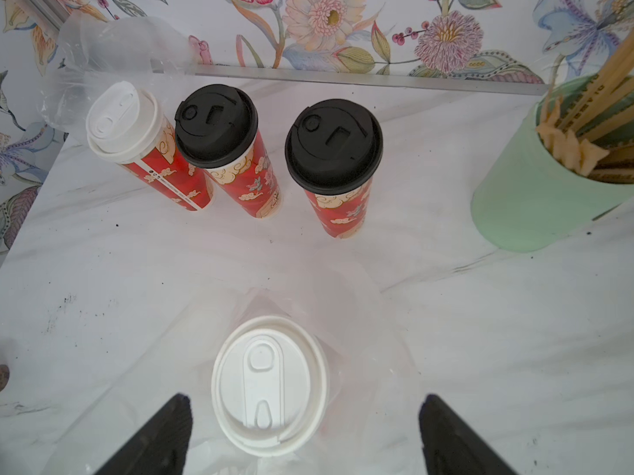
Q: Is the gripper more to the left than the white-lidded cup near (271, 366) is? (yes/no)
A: no
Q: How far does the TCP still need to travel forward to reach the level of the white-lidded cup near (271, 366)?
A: About 3.4 inches, forward only.
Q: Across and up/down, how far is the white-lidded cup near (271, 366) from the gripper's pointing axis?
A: The gripper should go 1.0 inches left and 2.9 inches down.
